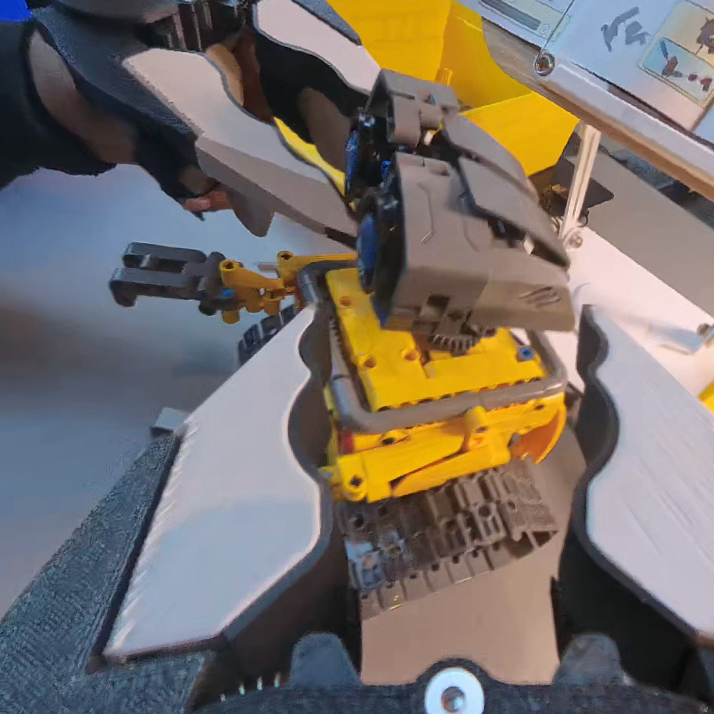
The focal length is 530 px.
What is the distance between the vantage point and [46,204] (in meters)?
0.419

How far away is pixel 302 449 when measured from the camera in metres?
0.094

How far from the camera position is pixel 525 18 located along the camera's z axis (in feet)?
0.985

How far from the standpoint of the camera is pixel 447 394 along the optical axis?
19.0 centimetres

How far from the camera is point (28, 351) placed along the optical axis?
0.337 meters

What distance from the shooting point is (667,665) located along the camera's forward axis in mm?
58

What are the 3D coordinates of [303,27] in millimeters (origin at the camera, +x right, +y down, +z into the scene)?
(-16, -131, 220)

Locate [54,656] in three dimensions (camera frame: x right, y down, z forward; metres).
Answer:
(-0.032, 0.033, 0.067)

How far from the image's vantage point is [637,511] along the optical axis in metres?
0.069

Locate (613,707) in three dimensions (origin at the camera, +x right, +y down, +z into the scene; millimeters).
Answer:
(25, 34, 46)

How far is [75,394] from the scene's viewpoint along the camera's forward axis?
0.321 m

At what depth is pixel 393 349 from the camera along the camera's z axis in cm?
19.9
